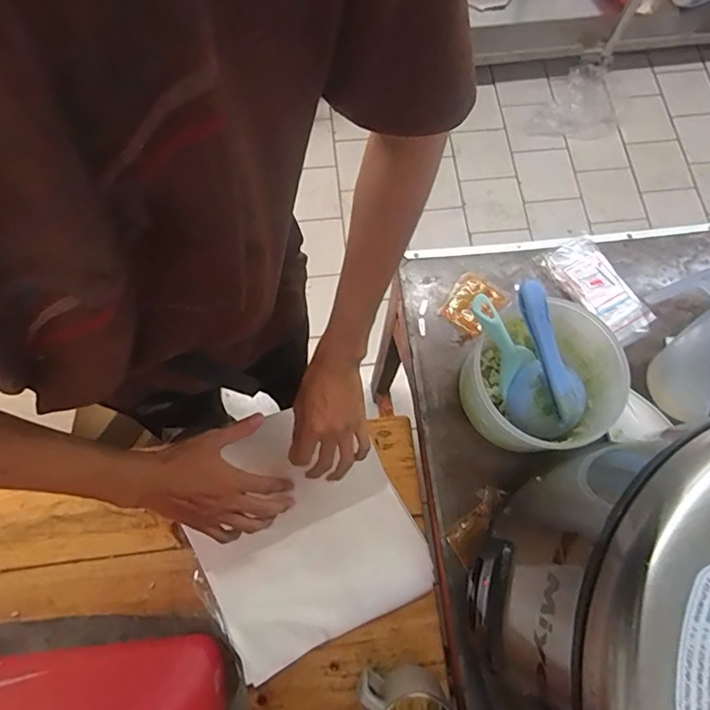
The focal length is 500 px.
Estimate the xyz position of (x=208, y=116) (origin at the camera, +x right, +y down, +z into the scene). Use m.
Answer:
(-0.070, -0.115, 0.238)

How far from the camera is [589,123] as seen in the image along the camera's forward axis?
165.5 cm

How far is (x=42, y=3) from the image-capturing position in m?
0.168

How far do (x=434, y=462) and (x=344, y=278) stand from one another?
0.849 ft

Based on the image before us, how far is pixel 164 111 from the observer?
0.230 meters

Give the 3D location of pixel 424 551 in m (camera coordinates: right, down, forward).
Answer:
(0.089, 0.249, 0.642)

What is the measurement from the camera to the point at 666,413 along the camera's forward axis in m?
0.629

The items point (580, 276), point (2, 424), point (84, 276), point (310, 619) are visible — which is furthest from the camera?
point (580, 276)

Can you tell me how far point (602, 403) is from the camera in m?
0.570

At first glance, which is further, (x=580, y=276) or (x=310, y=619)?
(x=580, y=276)

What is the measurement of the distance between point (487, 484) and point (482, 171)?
1315mm

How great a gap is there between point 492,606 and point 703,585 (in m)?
0.234

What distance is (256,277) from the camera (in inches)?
14.78

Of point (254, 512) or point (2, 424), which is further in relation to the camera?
point (254, 512)

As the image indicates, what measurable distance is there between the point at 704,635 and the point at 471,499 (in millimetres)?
361

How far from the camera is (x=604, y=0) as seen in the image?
5.322ft

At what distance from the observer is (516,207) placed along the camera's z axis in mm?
1605

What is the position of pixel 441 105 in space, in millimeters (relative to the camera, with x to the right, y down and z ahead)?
(55, -159, 309)

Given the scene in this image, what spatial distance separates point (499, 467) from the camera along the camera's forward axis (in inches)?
24.61

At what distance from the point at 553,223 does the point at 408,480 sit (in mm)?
1230

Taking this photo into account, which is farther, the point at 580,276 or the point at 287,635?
the point at 580,276

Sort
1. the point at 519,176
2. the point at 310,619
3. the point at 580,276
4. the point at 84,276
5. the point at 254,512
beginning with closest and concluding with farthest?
the point at 84,276 < the point at 254,512 < the point at 310,619 < the point at 580,276 < the point at 519,176

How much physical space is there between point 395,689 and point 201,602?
25.0 cm
